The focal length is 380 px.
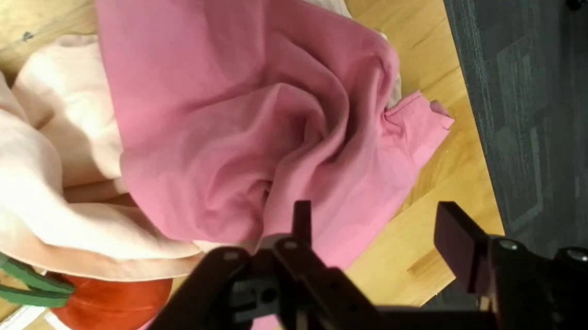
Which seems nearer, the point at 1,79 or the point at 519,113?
the point at 1,79

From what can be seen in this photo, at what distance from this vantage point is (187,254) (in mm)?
281

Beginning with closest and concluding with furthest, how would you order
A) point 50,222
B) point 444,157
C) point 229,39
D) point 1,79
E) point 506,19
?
point 50,222
point 1,79
point 229,39
point 444,157
point 506,19

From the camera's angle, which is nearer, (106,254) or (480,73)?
(106,254)

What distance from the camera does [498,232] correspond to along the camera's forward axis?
0.489 meters

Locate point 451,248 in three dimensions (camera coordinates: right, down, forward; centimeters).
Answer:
(6.3, 3.3, 14.9)

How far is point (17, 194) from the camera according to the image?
0.630 feet

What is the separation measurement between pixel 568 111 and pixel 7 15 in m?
2.192

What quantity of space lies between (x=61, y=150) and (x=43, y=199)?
0.077 metres

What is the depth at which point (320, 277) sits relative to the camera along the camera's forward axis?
9.7 cm

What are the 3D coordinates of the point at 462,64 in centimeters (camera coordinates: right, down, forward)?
(64.8, -38.8, 143.9)

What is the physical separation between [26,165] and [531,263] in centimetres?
22.3

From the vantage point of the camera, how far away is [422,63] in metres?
0.357

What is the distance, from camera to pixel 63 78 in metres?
0.252

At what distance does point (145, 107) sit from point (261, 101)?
0.080 meters

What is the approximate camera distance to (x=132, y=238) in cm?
23.9

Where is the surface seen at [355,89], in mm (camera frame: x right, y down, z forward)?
(42, -52, 257)

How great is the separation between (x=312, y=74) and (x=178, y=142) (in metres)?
0.101

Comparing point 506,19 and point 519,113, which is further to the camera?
point 519,113

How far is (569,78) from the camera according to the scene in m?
1.721

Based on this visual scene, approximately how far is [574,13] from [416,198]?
5.661 ft

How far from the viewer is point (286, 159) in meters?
0.245

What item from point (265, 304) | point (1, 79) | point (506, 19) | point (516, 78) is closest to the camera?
point (265, 304)
